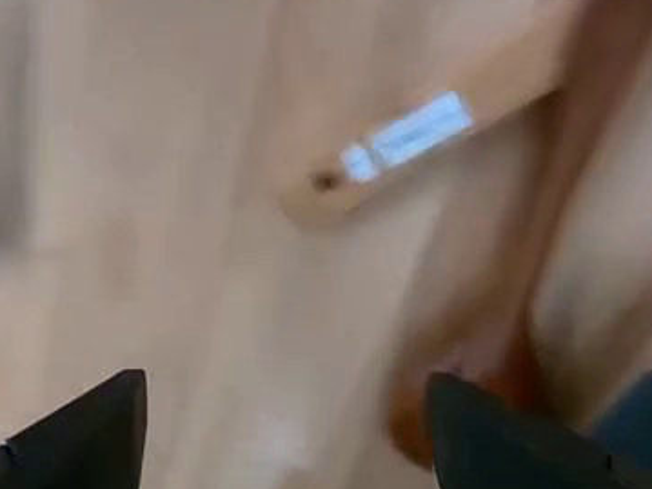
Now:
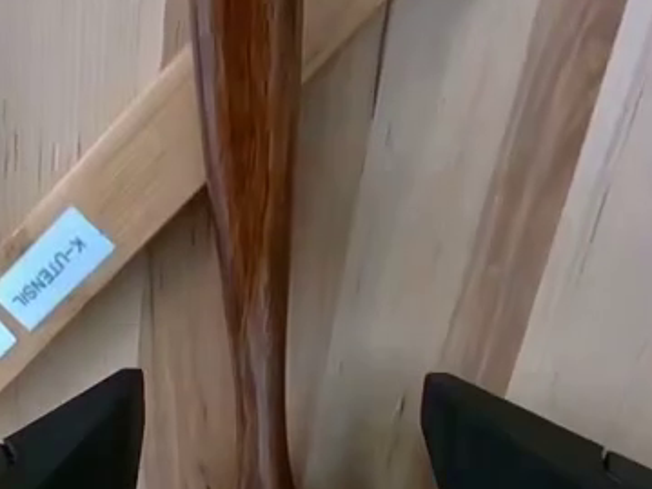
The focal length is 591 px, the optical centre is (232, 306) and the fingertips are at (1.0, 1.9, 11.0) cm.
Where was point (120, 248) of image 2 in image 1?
[476, 123]
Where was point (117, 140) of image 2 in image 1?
[499, 49]
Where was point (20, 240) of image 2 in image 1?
[406, 108]
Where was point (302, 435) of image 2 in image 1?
[541, 279]
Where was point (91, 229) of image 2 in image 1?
[460, 108]
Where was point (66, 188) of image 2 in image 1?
[453, 76]
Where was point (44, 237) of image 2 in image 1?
[425, 108]
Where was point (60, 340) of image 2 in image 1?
[408, 179]
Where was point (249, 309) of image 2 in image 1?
[554, 176]
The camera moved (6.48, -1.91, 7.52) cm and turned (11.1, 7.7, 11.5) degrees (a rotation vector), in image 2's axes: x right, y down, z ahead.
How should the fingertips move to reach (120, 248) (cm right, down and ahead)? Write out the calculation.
Match in image 1: (476, 123)
Lens distortion: small
Corrected for the turn = (476, 123) rotated by (-11.1, -7.7, -11.5) degrees = (353, 214)
Disparity in x = 353 − 120 = 233 px
Pixels from centre = 353 − 232 = 121 px
Depth = (focal length × move right − pixels from centre × move ahead) / disparity = (591 × 6.48 − 121 × 7.52) / 233 = (3829.68 − 909.92) / 233 = 2919.76 / 233 = 12.5 cm
Right of the camera = (x − centre x) × depth / focal length = (120 − 232) × 12.5 / 591 = -2.4 cm
Down from the camera = (y − centre y) × depth / focal length = (248 − 306) × 12.5 / 591 = -1.2 cm
From the fingertips = (right, down, depth) − fingertips = (-2.4, -1.2, 12.5) − (1.0, 1.9, 11.0) = (-3.4, -3.1, 1.5) cm
Between the fingers? no
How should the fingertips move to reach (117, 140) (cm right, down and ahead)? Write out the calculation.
Match in image 1: (499, 49)
Lens distortion: small
Corrected for the turn = (499, 49) rotated by (-11.1, -7.7, -11.5) degrees = (356, 149)
Disparity in x = 356 − 117 = 239 px
Pixels from centre = 356 − 232 = 124 px
Depth = (focal length × move right − pixels from centre × move ahead) / disparity = (591 × 6.48 − 124 × 7.52) / 239 = (3829.68 − 932.48) / 239 = 2897.2 / 239 = 12.1 cm
Right of the camera = (x − centre x) × depth / focal length = (117 − 232) × 12.1 / 591 = -2.4 cm
Down from the camera = (y − centre y) × depth / focal length = (140 − 306) × 12.1 / 591 = -3.4 cm
From the fingertips = (right, down, depth) − fingertips = (-2.4, -3.4, 12.1) − (1.0, 1.9, 11.0) = (-3.4, -5.3, 1.1) cm
Between the fingers? no
